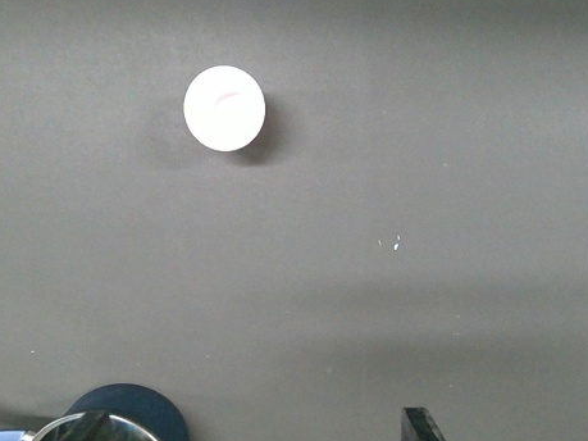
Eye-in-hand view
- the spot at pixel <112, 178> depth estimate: 21.8 in.
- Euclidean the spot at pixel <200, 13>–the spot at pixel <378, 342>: 16.3 in.
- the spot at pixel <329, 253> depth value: 22.2 in.
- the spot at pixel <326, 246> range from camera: 22.2 in.
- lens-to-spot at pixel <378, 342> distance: 22.6 in.
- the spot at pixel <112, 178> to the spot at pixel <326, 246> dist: 9.9 in.
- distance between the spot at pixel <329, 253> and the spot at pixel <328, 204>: 2.2 in.
